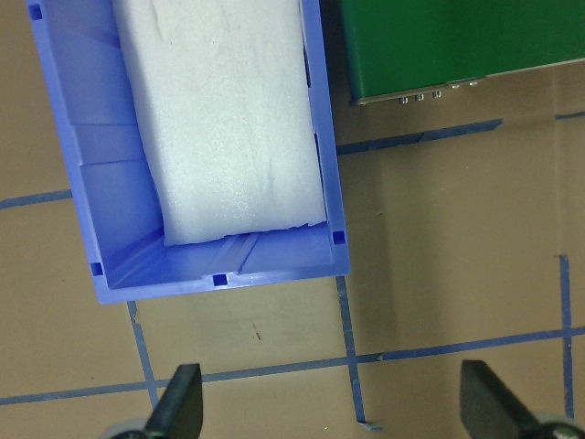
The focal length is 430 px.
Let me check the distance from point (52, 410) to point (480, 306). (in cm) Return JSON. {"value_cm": 54.0}
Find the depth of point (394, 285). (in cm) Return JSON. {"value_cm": 48.1}
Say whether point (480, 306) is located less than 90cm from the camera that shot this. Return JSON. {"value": true}
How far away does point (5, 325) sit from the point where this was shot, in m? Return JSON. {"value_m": 0.511}
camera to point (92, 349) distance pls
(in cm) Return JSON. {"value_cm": 51.4}
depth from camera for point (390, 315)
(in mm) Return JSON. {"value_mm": 490}
